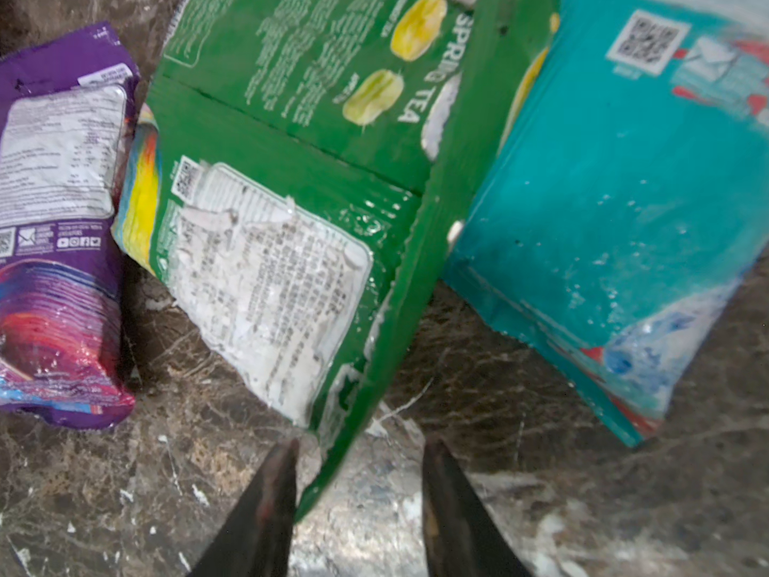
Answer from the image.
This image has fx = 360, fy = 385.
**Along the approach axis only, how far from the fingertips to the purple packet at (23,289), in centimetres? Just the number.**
6.8

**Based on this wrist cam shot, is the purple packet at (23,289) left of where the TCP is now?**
yes

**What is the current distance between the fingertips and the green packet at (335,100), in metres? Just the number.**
0.087

